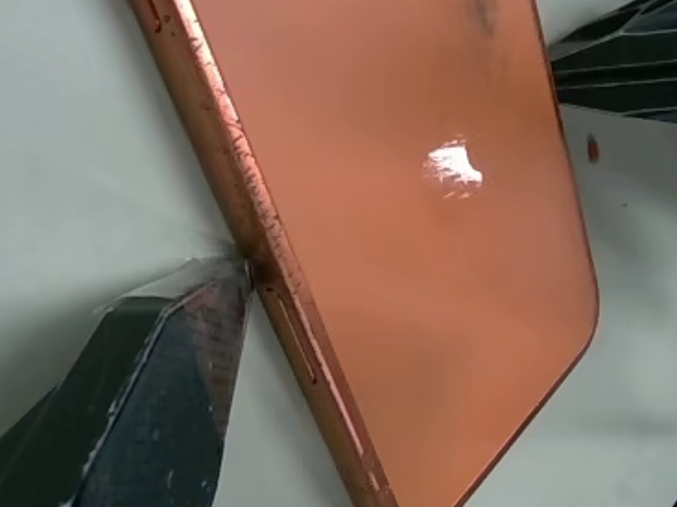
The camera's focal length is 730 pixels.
**Tell me the distance from the viewpoint to the surface at column 581, row 67.**
5.5 inches

**Checking: how far is the surface at column 117, row 141 from my camera right now?**
3.7 inches

**Can you tell if the surface at column 515, row 227 is closer to the camera than the surface at column 639, row 249? Reply YES or NO.**
YES

**How far from the camera would you say the surface at column 196, row 242 is?**
4.1 inches

**What is the depth value of the surface at column 408, row 476?**
4.6 inches

**How far is the surface at column 117, row 141 away from the surface at column 201, row 281?**
0.9 inches

